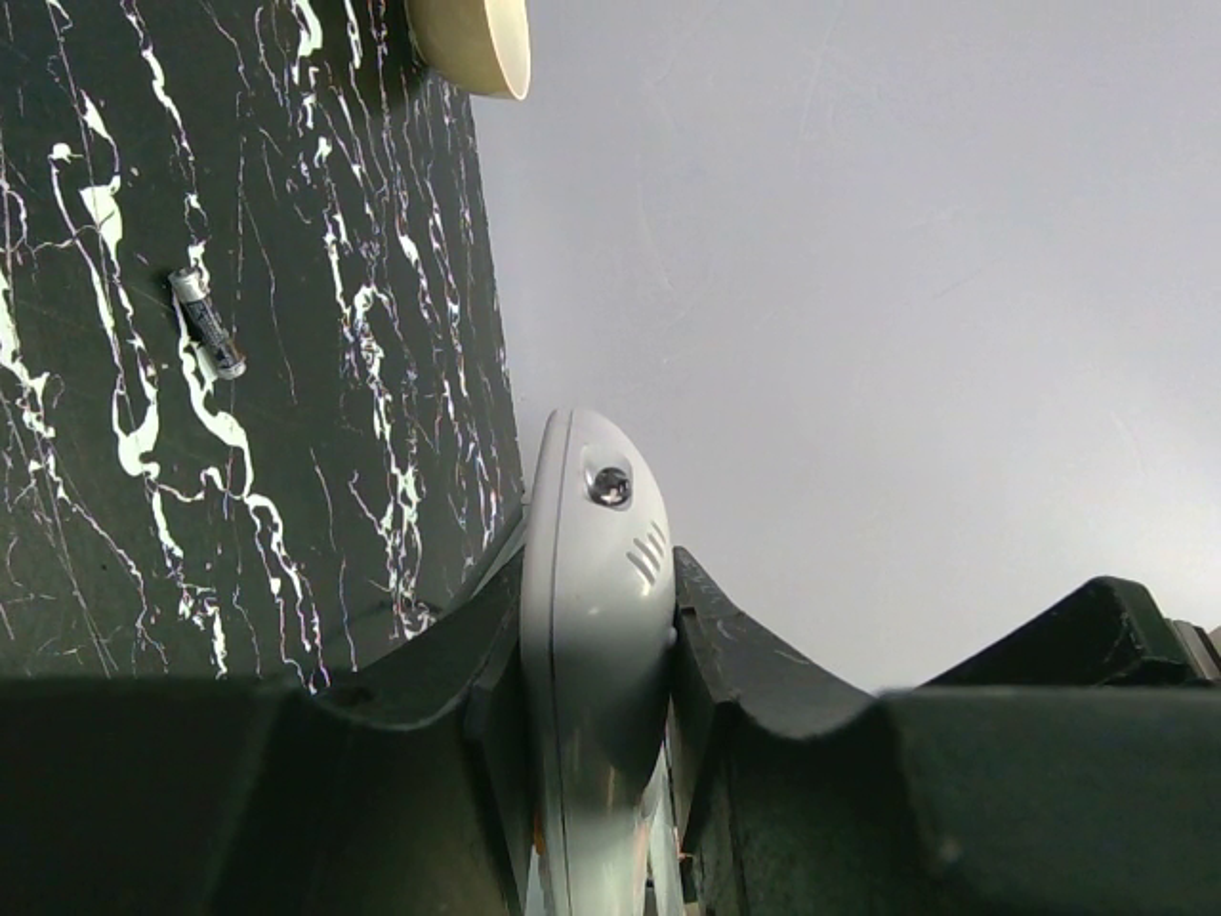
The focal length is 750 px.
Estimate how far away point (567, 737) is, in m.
0.098
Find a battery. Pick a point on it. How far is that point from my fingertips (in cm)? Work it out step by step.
Where the fingertips would meet: pixel (603, 561), depth ≈ 14.9 cm
Battery: pixel (187, 285), depth ≈ 26.2 cm
Forward = object depth − fingertip depth = 26.2 − 14.9 = 11.3 cm
Right of the fingertips ≈ -14.9 cm
Down from the fingertips ≈ -8.3 cm
Straight-line distance = √(forward² + right² + down²) = √(11.3² + (-14.9)² + (-8.3)²) = 20.5 cm
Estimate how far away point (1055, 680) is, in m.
0.156
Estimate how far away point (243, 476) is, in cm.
29.9
